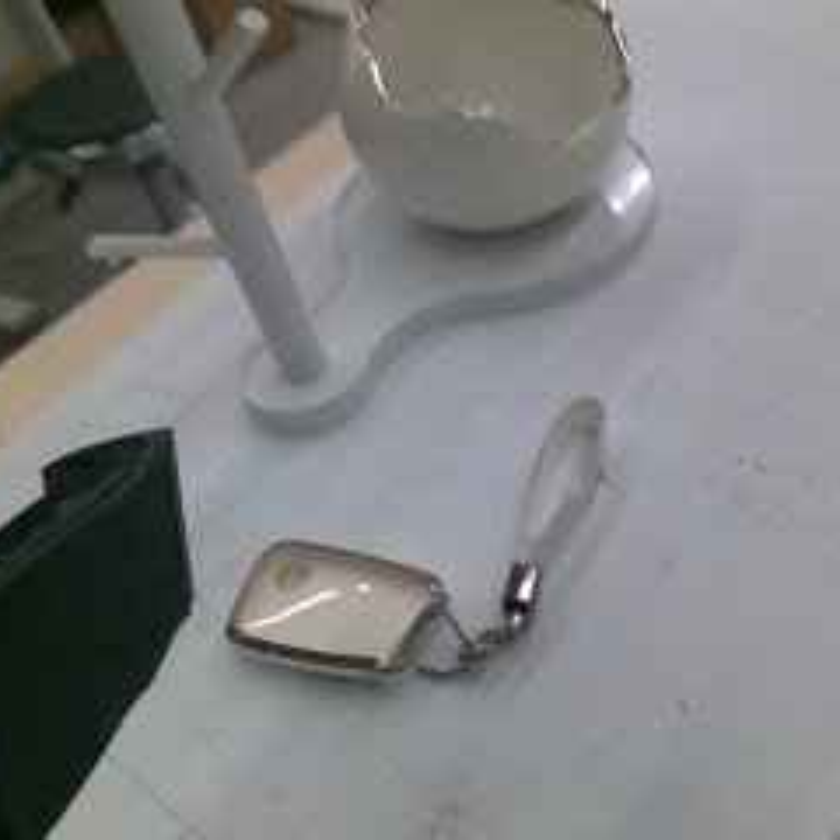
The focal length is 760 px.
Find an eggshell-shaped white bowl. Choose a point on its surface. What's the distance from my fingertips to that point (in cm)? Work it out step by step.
Where the fingertips would meet: at (537, 470), depth ≈ 11.4 cm
Eggshell-shaped white bowl: at (484, 89), depth ≈ 39.3 cm
Forward = object depth - fingertip depth = 39.3 - 11.4 = 27.9 cm
Right of the fingertips ≈ -0.3 cm
Down from the fingertips ≈ -17.9 cm
Total distance = sqrt(forward^2 + right^2 + down^2) = sqrt(27.9^2 + (-0.3)^2 + (-17.9)^2) = 33.1 cm
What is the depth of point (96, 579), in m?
0.070
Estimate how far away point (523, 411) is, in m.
0.313
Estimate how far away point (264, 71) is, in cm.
217.1
